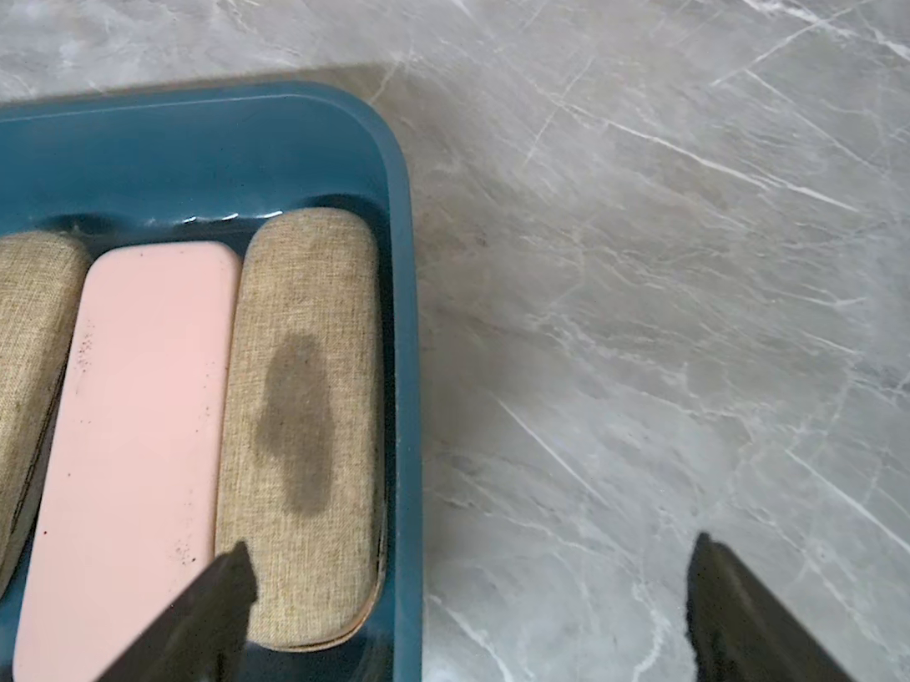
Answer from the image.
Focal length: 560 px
Query: fingertips—the pink case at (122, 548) distance?
1: 262 millimetres
2: 394 millimetres
3: 117 millimetres
4: 175 millimetres
Result: 4
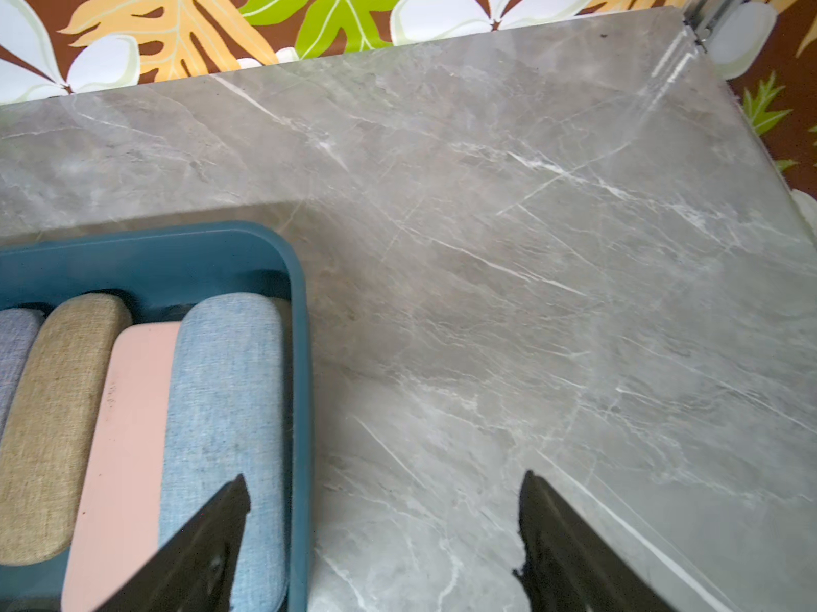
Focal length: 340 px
Query: fingertips—the dark teal storage box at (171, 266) distance?
1: 222 millimetres
2: 94 millimetres
3: 144 millimetres
Result: 1
